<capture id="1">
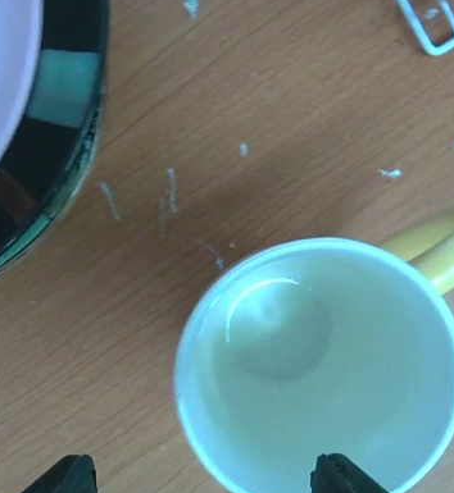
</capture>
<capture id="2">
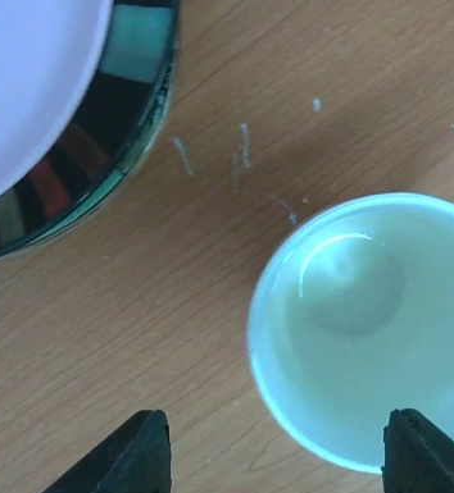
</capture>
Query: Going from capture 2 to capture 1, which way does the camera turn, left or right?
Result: right
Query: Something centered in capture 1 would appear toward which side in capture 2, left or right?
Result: right
